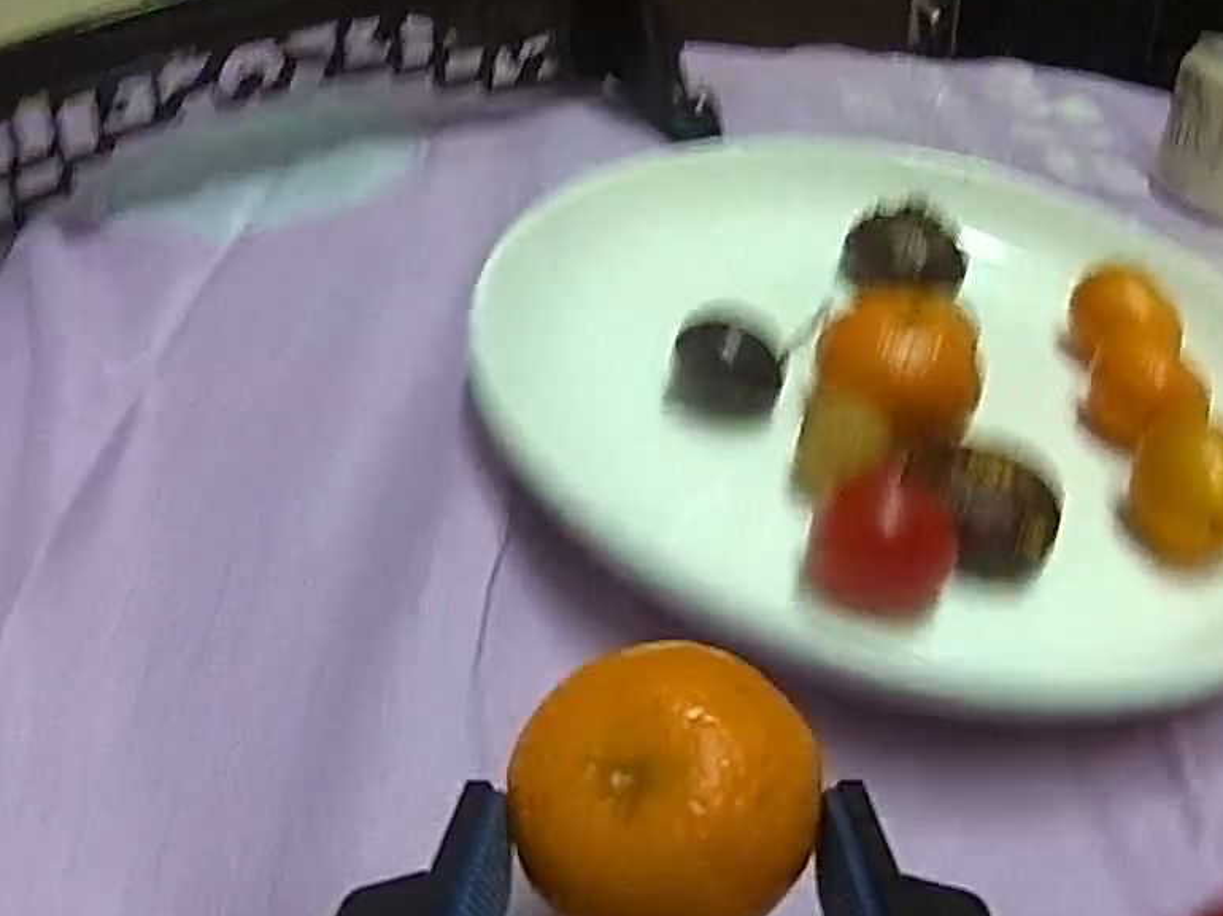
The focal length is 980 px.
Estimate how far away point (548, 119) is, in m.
0.44
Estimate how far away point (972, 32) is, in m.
0.96
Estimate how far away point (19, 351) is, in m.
0.29
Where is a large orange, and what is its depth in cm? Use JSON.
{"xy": [663, 777], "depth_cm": 11.1}
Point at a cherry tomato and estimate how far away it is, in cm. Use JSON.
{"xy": [883, 540], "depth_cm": 19.7}
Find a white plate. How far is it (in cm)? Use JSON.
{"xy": [583, 296], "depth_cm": 28.4}
